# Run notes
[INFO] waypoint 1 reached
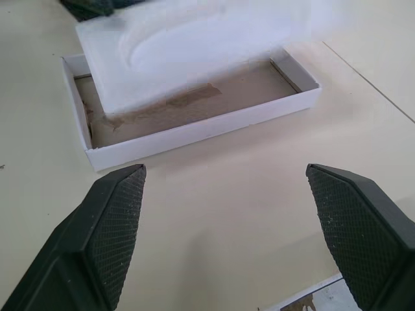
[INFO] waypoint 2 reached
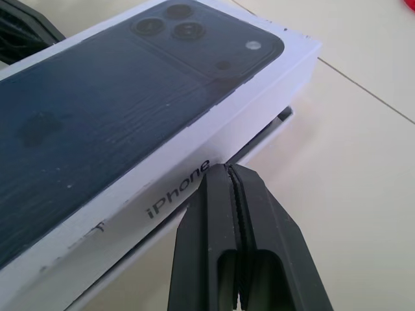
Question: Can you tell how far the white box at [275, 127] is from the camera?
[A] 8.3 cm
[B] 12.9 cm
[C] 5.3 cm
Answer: [B] 12.9 cm

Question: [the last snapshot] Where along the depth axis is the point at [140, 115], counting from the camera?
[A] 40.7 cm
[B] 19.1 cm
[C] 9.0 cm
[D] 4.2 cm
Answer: [C] 9.0 cm

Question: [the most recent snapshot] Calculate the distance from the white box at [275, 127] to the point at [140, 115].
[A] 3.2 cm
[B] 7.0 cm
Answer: [B] 7.0 cm

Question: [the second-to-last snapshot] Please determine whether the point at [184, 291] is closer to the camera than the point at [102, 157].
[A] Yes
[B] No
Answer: [A] Yes

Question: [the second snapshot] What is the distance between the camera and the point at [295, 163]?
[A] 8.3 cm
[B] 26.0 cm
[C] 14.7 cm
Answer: [C] 14.7 cm

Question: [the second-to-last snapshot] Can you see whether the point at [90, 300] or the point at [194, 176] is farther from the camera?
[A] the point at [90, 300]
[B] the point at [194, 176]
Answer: [B] the point at [194, 176]

